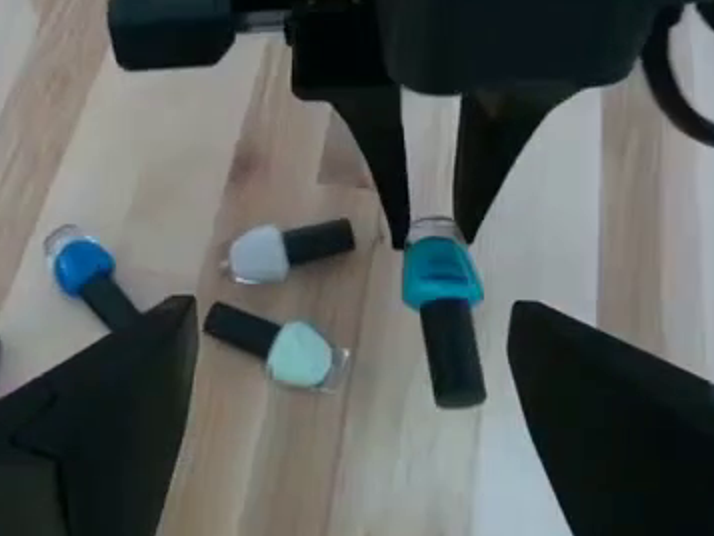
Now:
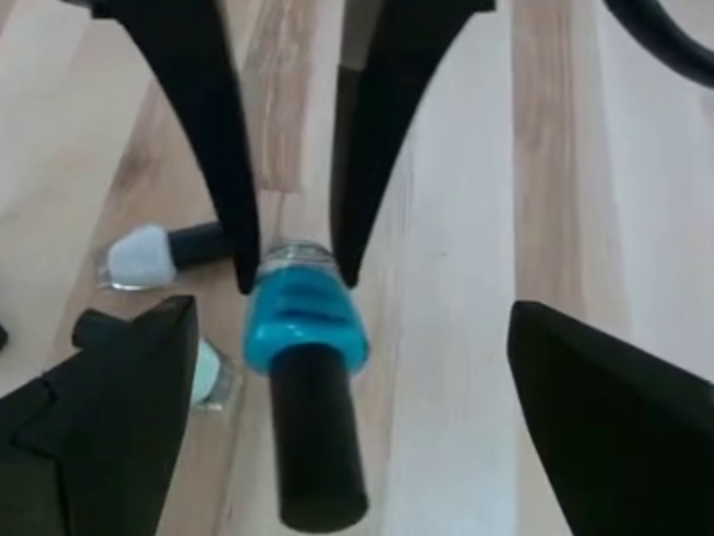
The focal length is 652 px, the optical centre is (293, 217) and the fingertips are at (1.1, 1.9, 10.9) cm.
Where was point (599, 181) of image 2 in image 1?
[683, 184]
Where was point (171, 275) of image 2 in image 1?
[285, 270]
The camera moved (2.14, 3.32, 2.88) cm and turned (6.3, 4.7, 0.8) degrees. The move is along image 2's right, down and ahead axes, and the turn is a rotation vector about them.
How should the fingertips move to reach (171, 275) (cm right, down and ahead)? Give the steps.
Same point in image 1: (285, 270)
Lens distortion: small
With the camera's turn undone = (285, 270) rotated by (-6.3, -4.7, -0.8) degrees = (232, 344)
Shift in y = 344 − 275 = 69 px
Pixels from centre = 344 − 217 = 127 px
Depth = (focal length × move down − pixels from centre × move ahead) / shift = (652 × 3.32 − 127 × 2.88) / 69 = (2164.64 − 365.76) / 69 = 1798.88 / 69 = 26.1 cm
Right of the camera = (x − centre x) × depth / focal length = (171 − 293) × 26.1 / 652 = -4.9 cm
Down from the camera = (y − centre y) × depth / focal length = (275 − 217) × 26.1 / 652 = 2.3 cm
From the fingertips = (right, down, depth) − fingertips = (-4.9, 2.3, 26.1) − (1.1, 1.9, 10.9) = (-6.0, 0.4, 15.2) cm
Between the fingers? no
